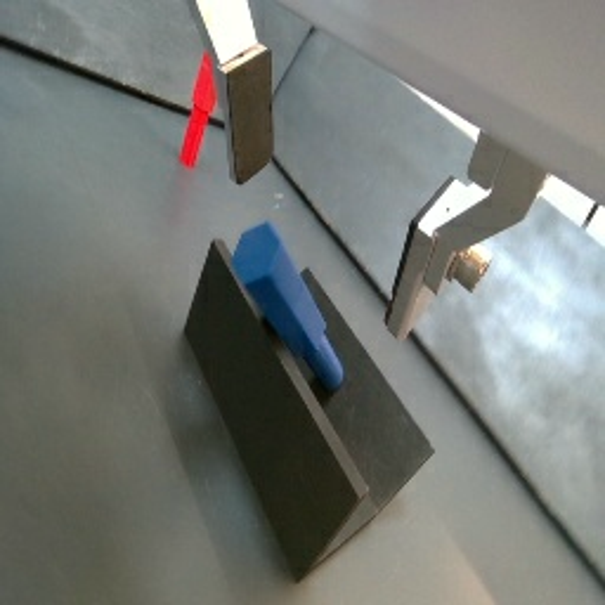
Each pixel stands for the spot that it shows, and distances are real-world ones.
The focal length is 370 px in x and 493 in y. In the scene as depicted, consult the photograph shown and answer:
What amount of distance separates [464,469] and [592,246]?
0.755 ft

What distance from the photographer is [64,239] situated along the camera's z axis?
213 mm

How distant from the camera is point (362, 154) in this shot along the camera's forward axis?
468mm

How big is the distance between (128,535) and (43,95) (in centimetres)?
29.6

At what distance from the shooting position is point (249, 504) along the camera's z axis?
0.549 feet

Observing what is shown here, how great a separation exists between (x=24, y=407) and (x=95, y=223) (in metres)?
0.12

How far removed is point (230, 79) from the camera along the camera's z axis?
0.12m

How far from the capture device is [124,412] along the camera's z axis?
0.541 ft

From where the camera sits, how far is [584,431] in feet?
0.99

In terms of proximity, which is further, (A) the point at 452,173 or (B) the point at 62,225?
(A) the point at 452,173

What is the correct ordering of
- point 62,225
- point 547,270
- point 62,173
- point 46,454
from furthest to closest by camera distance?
1. point 547,270
2. point 62,173
3. point 62,225
4. point 46,454

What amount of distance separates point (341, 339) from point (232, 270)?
82mm

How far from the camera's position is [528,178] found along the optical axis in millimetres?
86

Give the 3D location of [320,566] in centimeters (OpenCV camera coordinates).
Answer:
(1.1, 8.9, 16.6)

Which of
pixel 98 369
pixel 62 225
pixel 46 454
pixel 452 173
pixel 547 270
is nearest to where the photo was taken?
pixel 46 454

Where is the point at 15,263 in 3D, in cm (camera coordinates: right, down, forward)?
(-14.1, -1.6, 18.5)

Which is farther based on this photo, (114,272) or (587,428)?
(587,428)

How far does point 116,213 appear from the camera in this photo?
0.25 m

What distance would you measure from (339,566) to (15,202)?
231mm

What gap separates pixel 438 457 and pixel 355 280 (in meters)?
0.17

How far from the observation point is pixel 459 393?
33.8cm

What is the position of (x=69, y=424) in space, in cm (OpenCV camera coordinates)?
(-9.2, 3.6, 14.9)

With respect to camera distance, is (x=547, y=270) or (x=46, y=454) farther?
(x=547, y=270)
